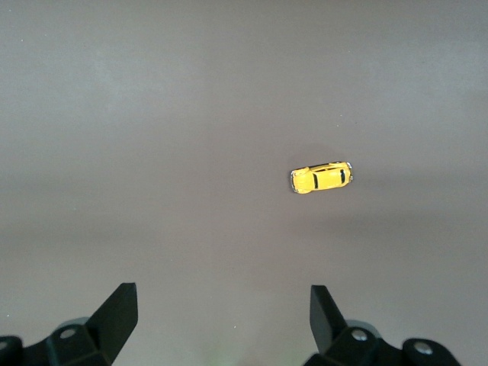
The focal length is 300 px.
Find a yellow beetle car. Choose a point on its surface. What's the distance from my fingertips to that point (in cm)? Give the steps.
Where the fingertips would meet: pixel (226, 291), depth ≈ 16.4 cm
Yellow beetle car: pixel (329, 175), depth ≈ 53.0 cm
Ahead = object depth - fingertip depth = 53.0 - 16.4 = 36.6 cm
Right of the fingertips ≈ 16.1 cm
Down from the fingertips ≈ -7.5 cm
Distance = √(ahead² + right² + down²) = √(36.6² + 16.1² + (-7.5)²) = 40.7 cm
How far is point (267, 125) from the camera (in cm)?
55.1
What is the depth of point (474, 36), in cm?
50.6
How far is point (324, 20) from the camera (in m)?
0.51
